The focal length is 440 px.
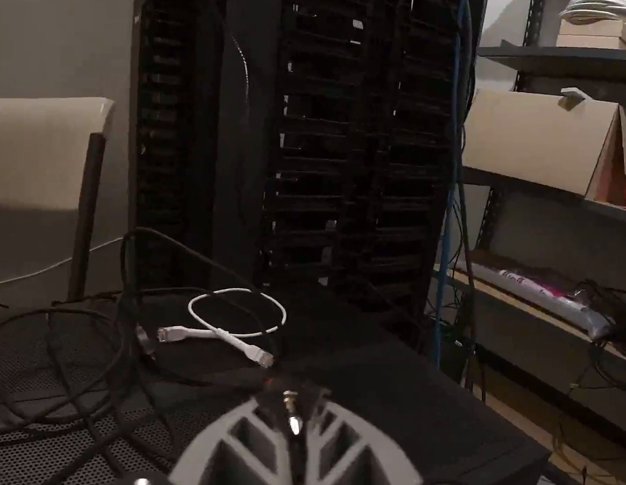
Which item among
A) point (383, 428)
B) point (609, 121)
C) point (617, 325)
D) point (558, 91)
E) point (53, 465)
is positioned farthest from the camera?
point (558, 91)

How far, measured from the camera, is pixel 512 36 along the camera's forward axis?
4.969 ft

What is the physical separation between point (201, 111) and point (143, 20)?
0.766 ft

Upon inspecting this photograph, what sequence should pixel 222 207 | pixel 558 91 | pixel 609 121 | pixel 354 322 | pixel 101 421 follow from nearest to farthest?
pixel 101 421 < pixel 354 322 < pixel 222 207 < pixel 609 121 < pixel 558 91

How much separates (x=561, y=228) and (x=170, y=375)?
58.06 inches

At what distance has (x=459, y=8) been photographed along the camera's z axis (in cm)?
54.9

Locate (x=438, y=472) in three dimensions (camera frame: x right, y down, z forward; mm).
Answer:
(80, 143, 259)

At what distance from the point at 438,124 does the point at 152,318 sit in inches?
17.28

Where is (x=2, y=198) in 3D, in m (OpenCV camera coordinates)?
(-0.562, -0.088, 0.734)

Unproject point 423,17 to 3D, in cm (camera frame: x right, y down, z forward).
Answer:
(13.6, -27.7, 53.6)

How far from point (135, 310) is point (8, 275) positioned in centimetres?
88.8

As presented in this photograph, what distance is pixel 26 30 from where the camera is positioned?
924mm

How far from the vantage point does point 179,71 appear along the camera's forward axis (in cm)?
100.7

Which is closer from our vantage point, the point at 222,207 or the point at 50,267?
the point at 222,207

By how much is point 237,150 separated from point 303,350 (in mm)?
267

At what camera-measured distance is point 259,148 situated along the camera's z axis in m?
0.486

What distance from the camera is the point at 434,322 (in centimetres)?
73.3

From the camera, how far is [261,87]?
0.477 meters

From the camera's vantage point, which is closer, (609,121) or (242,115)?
(242,115)

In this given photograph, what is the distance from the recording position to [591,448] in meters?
1.273

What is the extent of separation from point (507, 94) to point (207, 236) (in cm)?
95.3

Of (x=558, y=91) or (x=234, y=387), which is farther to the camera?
(x=558, y=91)

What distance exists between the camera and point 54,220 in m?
1.067
